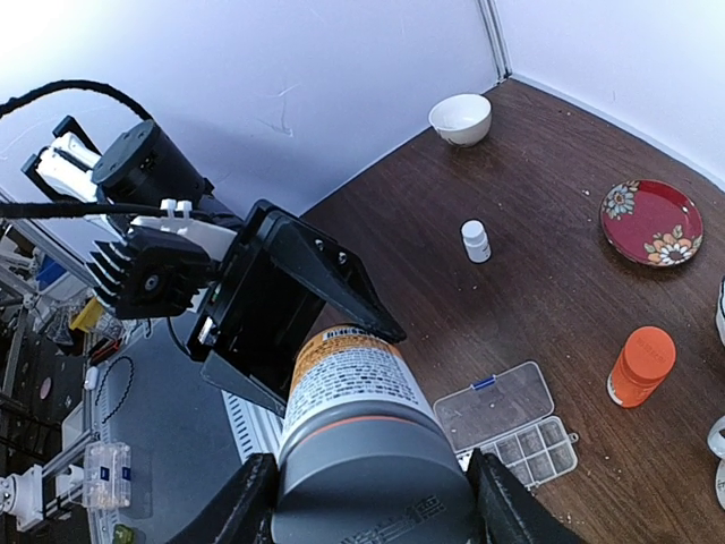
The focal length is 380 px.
(1) To set a block down between the orange bottle at pixel (x=648, y=356) and the small white bottle at pixel (x=474, y=235) in the image, which side of the orange bottle at pixel (x=648, y=356) should it go on, left or right?
Solution: left
(2) If you push the orange bottle at pixel (x=648, y=356) sideways from its left side, as seen from the camera, does it move away from the gripper or toward the gripper?
Solution: away from the gripper
(3) Sweeping sideways from the photo's centre, which direction gets you to the pill organizer at pixel (x=500, y=416) before you hit the edge, left or right?
Solution: right
(4) If a horizontal line sweeps down the photo from its top edge, which would it touch first, the small white bottle at pixel (x=474, y=235) or the orange bottle at pixel (x=648, y=356)?
Solution: the small white bottle
(5) Dragging both straight at the camera, does the orange bottle at pixel (x=648, y=356) reach it after the small white bottle at pixel (x=474, y=235)?
Solution: no
